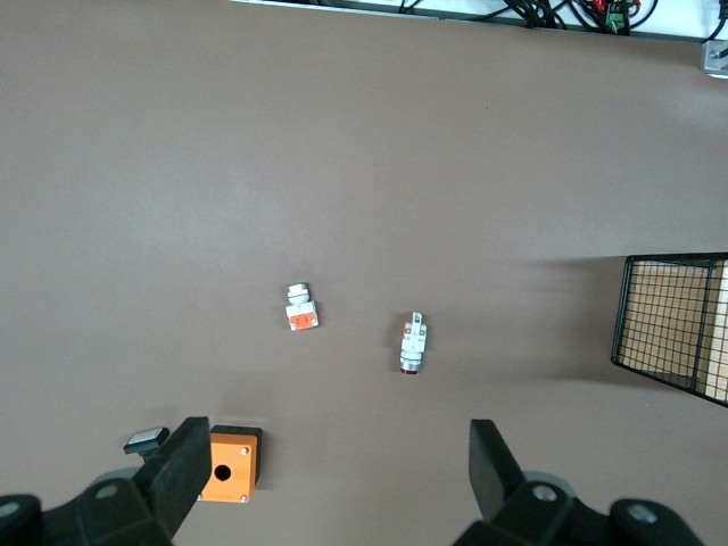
If a detector's box for the red button near 412,345 landed squarely on the orange-red block near 302,311, is the box displaced to the right or left of where it belongs?

left

To shrink the gap between the orange-red block near 302,311 and the red button near 412,345, which way in the picture should the orange-red block near 302,311 be slid, left or right?

right

